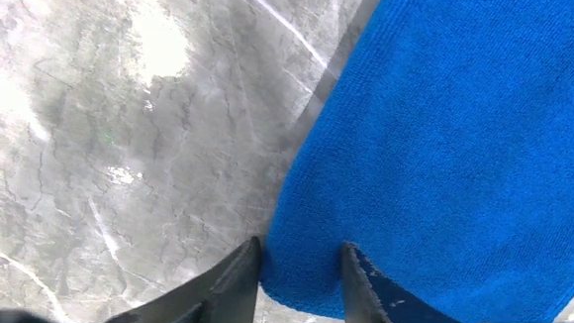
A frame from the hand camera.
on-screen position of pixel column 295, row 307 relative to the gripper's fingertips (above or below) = below
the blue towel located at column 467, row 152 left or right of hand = right
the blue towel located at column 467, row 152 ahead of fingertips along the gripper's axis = 28 mm
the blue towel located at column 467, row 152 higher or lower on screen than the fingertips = higher
